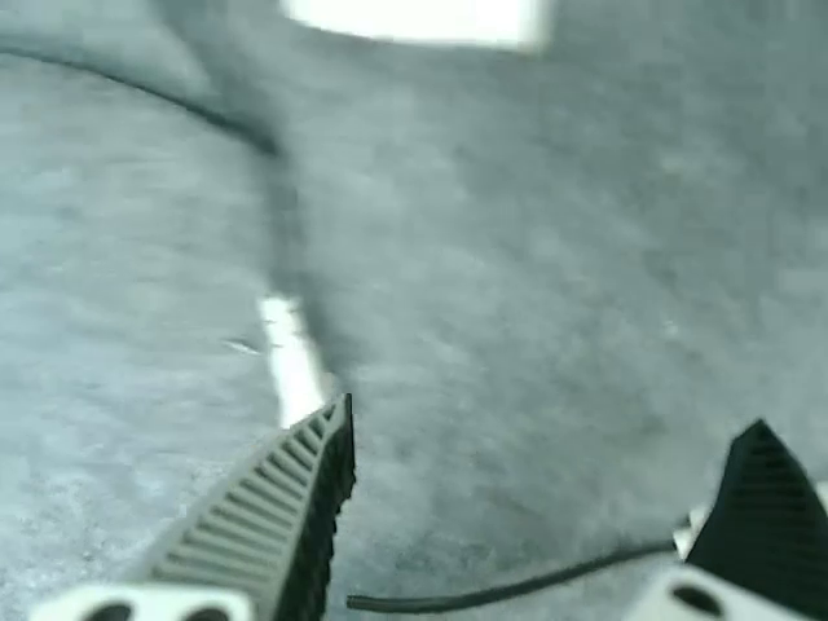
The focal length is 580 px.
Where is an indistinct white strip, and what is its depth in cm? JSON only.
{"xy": [290, 362], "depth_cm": 16.5}
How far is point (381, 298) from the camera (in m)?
0.174
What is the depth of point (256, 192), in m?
0.158
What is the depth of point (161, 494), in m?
0.212
